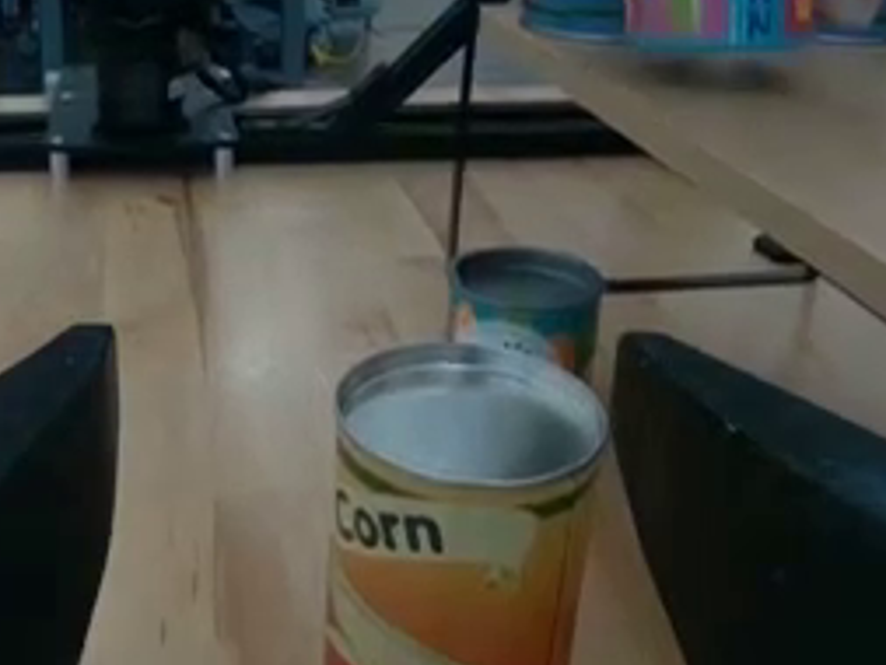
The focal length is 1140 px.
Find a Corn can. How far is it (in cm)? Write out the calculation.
Location: (460, 572)
Edge pixels: (331, 567), (579, 581)
Size in the image = √((579 − 331)² + (581 − 567)²) = 248 px
Real size ≈ 6.2 cm
Depth = focal length × real size / size in the image = 1140 × 6.2 / 248 = 28.5 cm
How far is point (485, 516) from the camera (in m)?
0.263
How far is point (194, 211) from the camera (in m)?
0.688
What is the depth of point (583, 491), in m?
0.273
